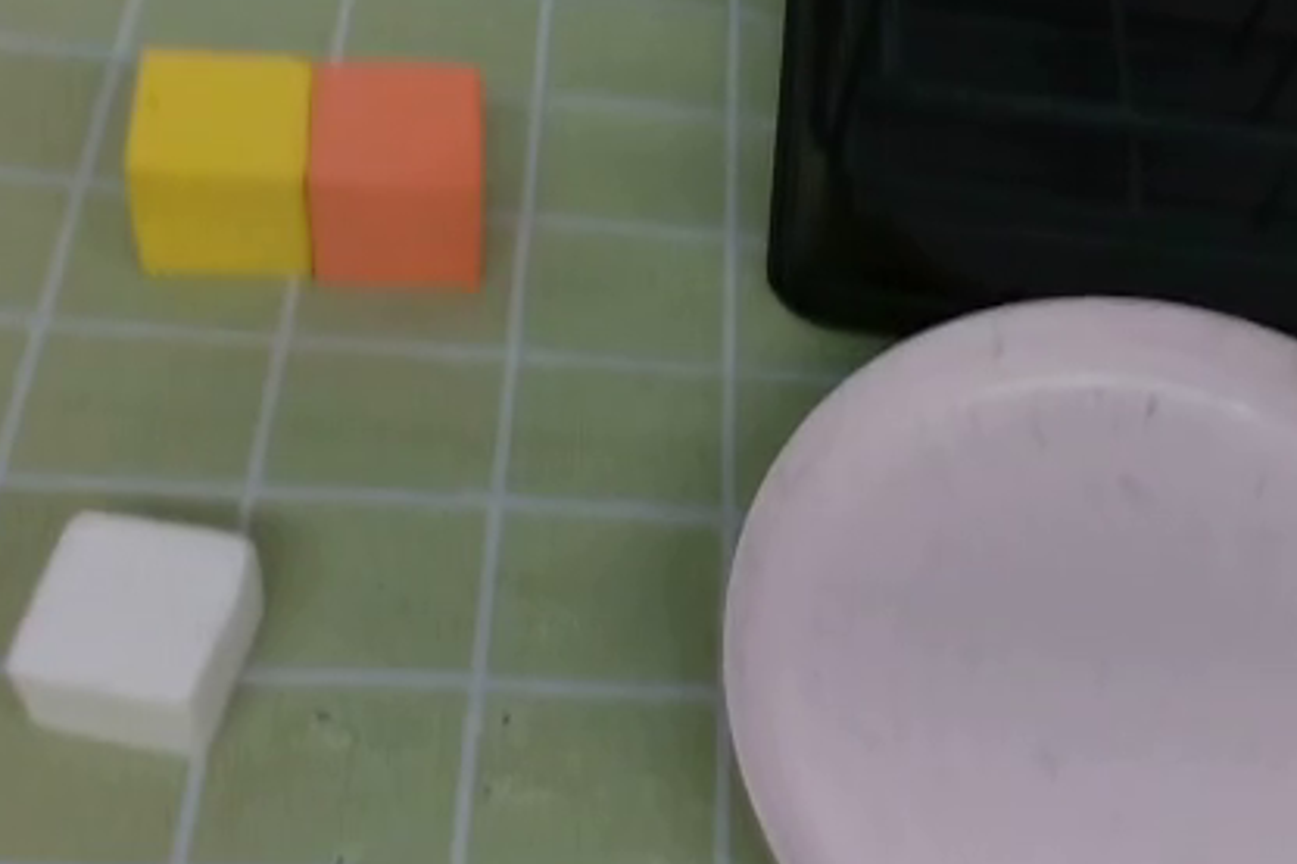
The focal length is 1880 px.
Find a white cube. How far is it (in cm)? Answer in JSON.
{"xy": [132, 634], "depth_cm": 34.3}
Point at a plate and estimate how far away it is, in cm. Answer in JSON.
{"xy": [1130, 662], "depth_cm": 40.7}
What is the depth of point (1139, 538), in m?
0.43
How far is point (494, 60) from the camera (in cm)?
48.5
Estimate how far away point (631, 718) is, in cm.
37.9
